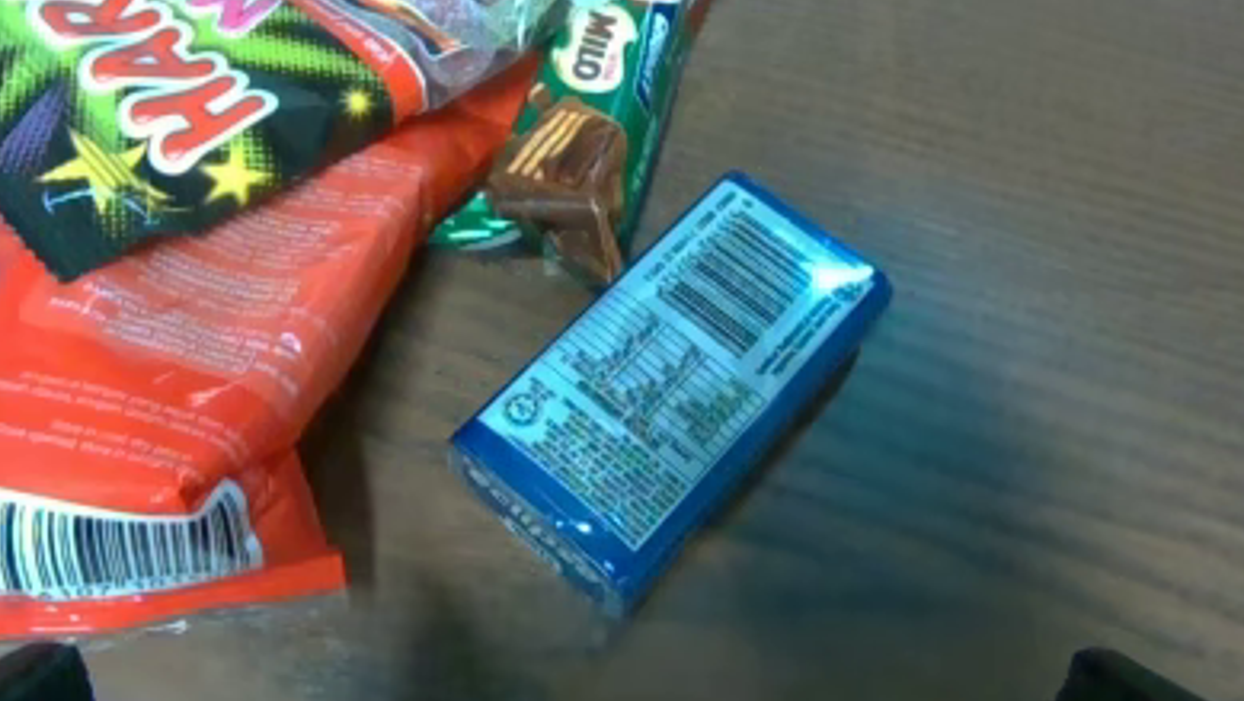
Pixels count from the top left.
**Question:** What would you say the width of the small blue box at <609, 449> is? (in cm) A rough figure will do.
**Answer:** 4

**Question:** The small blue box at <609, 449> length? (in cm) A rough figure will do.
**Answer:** 8

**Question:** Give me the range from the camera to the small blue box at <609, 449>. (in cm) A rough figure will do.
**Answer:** 17

